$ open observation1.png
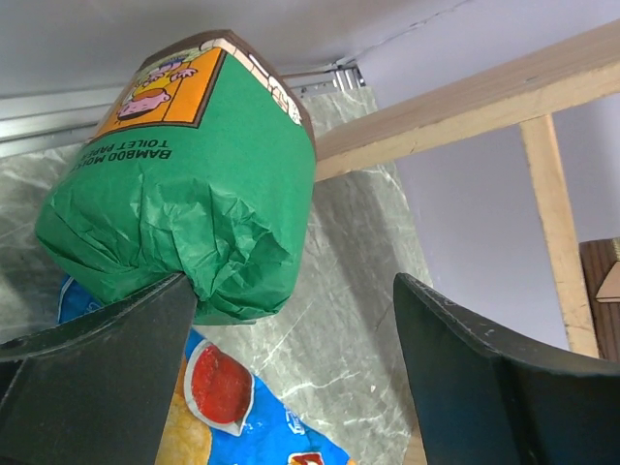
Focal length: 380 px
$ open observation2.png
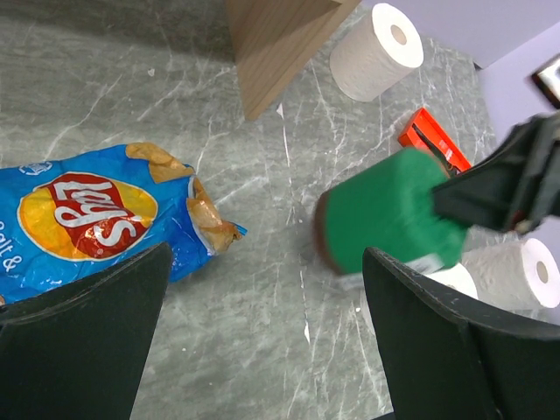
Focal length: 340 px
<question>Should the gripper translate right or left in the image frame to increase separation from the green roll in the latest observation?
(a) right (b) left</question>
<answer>b</answer>
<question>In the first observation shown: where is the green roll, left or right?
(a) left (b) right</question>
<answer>a</answer>
